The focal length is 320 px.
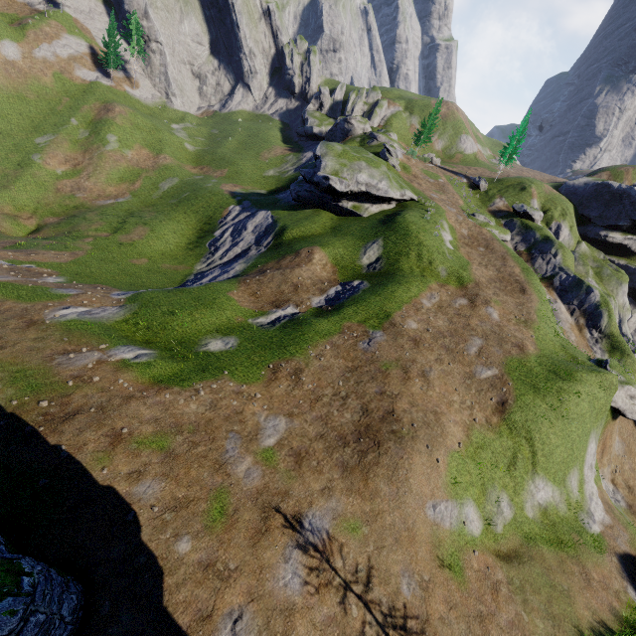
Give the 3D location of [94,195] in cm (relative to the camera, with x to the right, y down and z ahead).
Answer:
(-3308, -1820, 4716)

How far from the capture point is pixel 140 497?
12.5 metres

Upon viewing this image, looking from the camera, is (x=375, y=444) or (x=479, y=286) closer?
(x=375, y=444)

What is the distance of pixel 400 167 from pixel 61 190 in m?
50.4

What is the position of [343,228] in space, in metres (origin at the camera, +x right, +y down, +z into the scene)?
(2.91, -10.31, 36.47)

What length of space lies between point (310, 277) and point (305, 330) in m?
8.66

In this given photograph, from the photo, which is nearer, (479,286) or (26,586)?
(26,586)

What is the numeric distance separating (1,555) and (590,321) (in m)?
47.6

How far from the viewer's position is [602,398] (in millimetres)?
23109

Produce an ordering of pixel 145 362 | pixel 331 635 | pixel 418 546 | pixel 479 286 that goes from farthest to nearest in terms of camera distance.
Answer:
pixel 479 286 > pixel 145 362 > pixel 418 546 > pixel 331 635

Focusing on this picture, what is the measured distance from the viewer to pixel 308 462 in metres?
15.9

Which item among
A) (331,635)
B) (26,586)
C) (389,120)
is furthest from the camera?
(389,120)

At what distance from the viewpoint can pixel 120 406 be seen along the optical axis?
1555cm

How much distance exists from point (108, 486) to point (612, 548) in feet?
92.5

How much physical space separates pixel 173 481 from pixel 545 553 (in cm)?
1979

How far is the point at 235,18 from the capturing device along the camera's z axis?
6781cm

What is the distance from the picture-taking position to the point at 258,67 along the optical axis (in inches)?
2820

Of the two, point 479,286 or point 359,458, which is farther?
point 479,286

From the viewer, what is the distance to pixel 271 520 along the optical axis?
1333 cm

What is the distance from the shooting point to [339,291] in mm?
28844

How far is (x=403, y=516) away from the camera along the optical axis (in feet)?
49.5

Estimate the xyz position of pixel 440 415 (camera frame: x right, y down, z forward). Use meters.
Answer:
(7.21, 5.75, 18.67)

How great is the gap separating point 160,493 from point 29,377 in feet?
32.4
